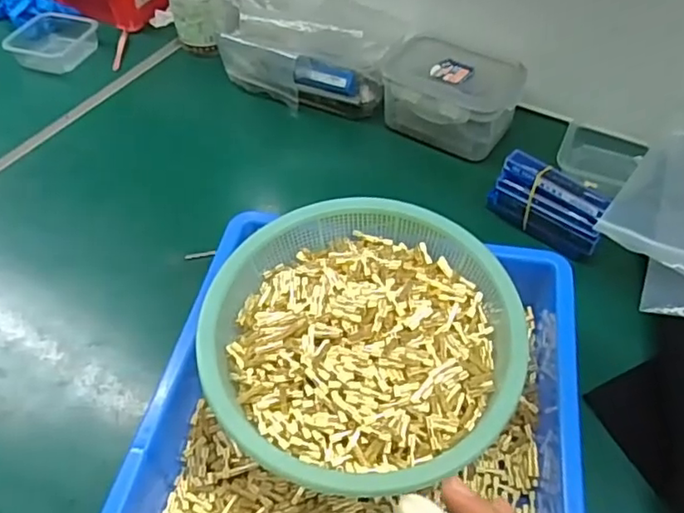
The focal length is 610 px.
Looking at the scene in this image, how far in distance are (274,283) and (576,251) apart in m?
0.26

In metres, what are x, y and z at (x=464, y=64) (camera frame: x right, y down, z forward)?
(0.118, -0.185, 0.572)

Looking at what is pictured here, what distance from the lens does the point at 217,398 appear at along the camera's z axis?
334mm

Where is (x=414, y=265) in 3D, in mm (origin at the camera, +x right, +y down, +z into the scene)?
(49, 6, 406)

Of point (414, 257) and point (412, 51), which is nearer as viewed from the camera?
point (414, 257)

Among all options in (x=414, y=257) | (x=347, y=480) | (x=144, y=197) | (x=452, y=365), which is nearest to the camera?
(x=347, y=480)

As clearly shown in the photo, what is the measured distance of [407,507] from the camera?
25.6cm

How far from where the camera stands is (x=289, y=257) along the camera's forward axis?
0.42 meters

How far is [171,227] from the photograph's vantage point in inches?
20.95

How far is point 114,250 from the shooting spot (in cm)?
51.6

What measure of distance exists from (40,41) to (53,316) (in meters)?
0.42

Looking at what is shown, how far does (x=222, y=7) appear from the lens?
63.5 cm

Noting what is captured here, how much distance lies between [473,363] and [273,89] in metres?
0.40

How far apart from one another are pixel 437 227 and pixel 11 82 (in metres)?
0.54

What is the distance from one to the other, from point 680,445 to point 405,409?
0.664 feet

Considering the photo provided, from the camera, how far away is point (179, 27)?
0.69 m

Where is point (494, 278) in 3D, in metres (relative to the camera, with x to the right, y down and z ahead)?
(0.096, 0.014, 0.380)

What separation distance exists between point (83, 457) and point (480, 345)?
0.26 metres

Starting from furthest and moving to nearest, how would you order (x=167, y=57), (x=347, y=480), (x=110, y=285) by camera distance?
(x=167, y=57)
(x=110, y=285)
(x=347, y=480)

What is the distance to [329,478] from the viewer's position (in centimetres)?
31.8

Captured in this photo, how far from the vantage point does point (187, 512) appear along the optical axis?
0.37 meters

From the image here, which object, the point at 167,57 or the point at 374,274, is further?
the point at 167,57

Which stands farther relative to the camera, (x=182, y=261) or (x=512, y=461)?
(x=182, y=261)
